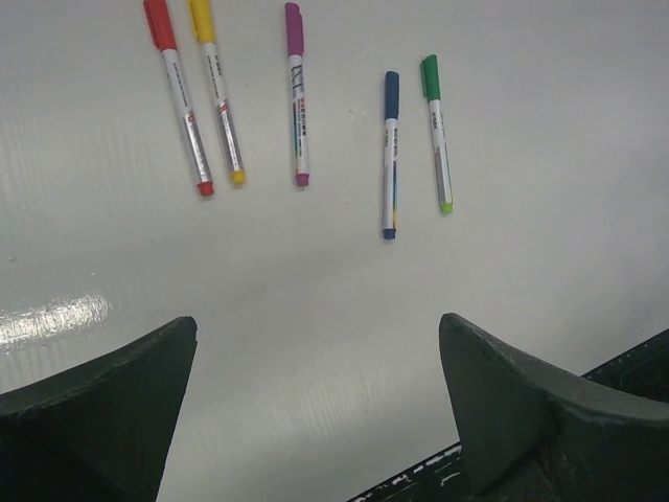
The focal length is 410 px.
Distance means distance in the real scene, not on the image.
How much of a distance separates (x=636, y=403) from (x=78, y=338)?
27.0 cm

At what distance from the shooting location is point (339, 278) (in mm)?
310

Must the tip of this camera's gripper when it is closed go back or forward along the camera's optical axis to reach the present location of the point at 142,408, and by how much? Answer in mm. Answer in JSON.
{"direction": "back", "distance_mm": 44}

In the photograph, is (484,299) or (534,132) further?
(534,132)

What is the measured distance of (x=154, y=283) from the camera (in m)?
0.26

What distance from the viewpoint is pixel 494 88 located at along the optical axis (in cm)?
39.5

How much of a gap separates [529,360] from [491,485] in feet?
0.11

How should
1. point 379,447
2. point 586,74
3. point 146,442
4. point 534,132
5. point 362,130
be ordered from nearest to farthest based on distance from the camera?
point 146,442 → point 379,447 → point 362,130 → point 534,132 → point 586,74

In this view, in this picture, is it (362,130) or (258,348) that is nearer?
(258,348)

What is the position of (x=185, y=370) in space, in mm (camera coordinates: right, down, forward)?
(-52, 39, 135)

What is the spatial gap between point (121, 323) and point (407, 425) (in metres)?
0.22

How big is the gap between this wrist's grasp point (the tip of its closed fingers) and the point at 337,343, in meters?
0.16

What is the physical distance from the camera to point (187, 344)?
137mm

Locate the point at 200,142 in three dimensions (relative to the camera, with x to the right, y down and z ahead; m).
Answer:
(-0.094, -0.075, 0.273)

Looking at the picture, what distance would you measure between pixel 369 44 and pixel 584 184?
27.4 cm

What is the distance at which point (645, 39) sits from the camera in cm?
50.4

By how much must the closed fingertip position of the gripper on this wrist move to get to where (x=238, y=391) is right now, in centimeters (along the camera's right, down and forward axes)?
(-6.0, 6.7, 12.5)

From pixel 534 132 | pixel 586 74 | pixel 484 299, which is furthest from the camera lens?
pixel 586 74

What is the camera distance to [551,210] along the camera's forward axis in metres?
0.41

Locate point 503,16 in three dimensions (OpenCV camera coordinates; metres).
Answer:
(0.167, -0.243, 0.410)

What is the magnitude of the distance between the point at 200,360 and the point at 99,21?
0.755ft

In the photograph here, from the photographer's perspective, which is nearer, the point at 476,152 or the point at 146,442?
the point at 146,442

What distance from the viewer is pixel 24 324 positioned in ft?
0.76

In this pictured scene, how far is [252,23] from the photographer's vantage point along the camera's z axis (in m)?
0.30

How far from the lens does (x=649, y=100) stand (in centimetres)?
49.5

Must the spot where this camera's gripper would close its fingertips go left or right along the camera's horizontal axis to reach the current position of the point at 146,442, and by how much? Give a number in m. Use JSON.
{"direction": "left", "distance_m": 0.043}

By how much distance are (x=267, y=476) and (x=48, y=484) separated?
0.23 metres
